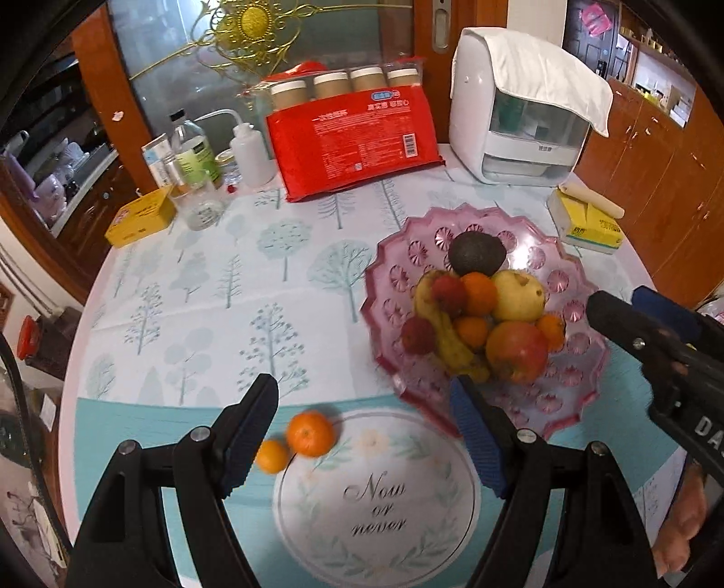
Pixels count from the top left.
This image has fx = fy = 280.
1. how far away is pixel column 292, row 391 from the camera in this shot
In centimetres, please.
approx. 28.0 cm
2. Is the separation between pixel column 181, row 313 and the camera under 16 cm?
no
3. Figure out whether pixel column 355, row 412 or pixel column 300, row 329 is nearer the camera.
pixel column 355, row 412
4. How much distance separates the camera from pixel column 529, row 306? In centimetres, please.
approx. 24.9 cm
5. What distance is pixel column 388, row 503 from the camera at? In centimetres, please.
approx. 21.6 cm
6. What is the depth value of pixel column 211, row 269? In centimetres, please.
approx. 37.6 cm
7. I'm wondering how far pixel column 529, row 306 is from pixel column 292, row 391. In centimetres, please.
approx. 26.3 cm
